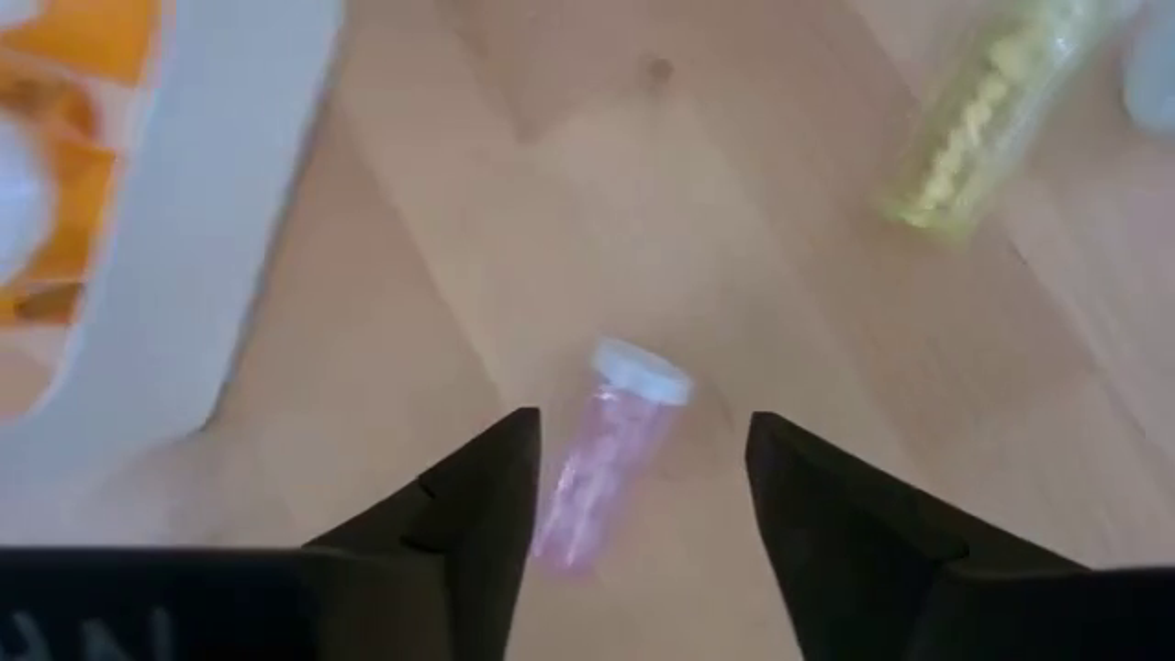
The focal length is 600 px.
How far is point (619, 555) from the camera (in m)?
0.175
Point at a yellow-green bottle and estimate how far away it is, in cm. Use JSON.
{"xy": [1038, 37], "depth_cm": 12.9}
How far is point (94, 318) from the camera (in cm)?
15.5
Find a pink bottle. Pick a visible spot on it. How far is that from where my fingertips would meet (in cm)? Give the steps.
Where the fingertips would meet: at (648, 440), depth ≈ 11.0 cm
Pink bottle: at (643, 386), depth ≈ 17.2 cm
Ahead = object depth - fingertip depth = 17.2 - 11.0 = 6.2 cm
Right of the fingertips ≈ 0.4 cm
Down from the fingertips ≈ -0.5 cm
Straight-line distance = √(ahead² + right² + down²) = √(6.2² + 0.4² + (-0.5)²) = 6.2 cm
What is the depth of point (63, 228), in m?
0.152
